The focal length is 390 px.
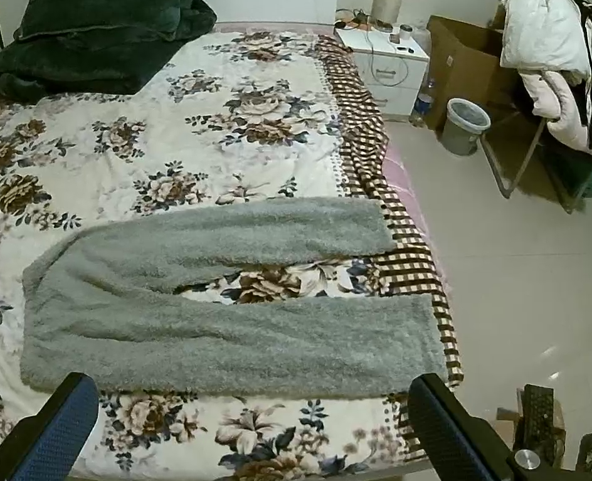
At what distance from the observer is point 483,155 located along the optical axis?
2.03 meters

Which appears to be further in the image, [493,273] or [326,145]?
[493,273]

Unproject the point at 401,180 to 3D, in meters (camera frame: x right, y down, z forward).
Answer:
(0.312, -0.179, 1.103)

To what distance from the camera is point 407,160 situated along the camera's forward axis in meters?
1.88

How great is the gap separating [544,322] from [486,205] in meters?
0.65

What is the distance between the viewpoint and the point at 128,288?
76.4cm

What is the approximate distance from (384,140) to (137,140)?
766mm

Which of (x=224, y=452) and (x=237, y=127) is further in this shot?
(x=237, y=127)

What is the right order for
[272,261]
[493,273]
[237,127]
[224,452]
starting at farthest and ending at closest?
[493,273]
[237,127]
[272,261]
[224,452]

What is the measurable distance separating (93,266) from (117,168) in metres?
0.34

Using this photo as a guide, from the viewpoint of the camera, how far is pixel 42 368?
2.083ft

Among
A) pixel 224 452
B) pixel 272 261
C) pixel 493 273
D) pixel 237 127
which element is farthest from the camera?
pixel 493 273

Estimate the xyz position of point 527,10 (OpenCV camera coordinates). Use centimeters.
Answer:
(111.4, -108.1, 132.0)

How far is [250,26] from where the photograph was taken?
64.91 inches

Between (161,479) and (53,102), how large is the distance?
1.31m

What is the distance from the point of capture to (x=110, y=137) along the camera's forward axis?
1.07 meters

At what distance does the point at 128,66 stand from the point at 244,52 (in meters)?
0.49

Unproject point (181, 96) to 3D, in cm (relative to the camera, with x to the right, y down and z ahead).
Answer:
(-38.4, -50.5, 123.3)

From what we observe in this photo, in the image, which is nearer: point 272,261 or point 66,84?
point 272,261

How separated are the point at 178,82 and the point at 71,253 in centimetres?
78.8

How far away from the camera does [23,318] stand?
69.4 cm

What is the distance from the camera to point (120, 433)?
62.5 cm

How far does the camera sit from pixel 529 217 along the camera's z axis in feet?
5.89
